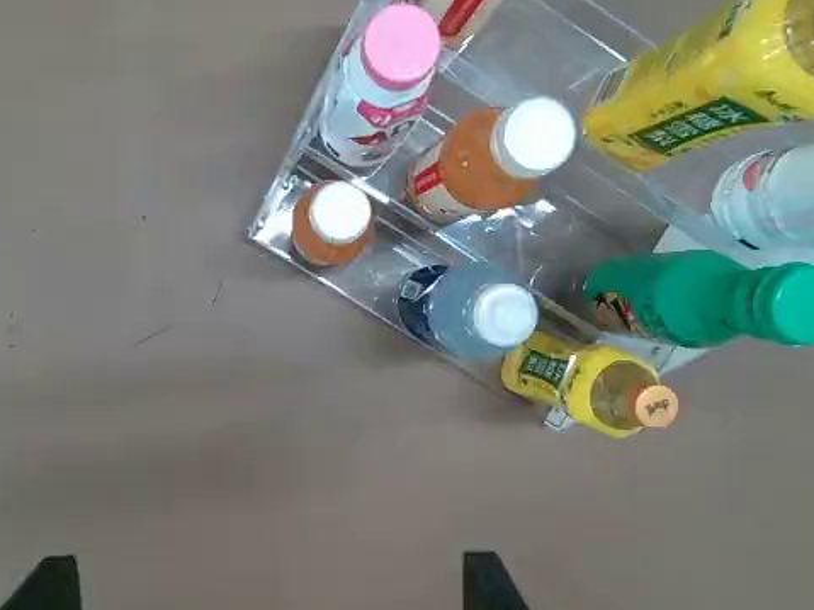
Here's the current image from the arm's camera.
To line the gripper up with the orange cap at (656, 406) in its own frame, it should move 231 millimeters right and 29 millimeters down.
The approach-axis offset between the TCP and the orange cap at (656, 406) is 270 millimeters.
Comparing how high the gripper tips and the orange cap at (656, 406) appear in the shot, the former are lower.
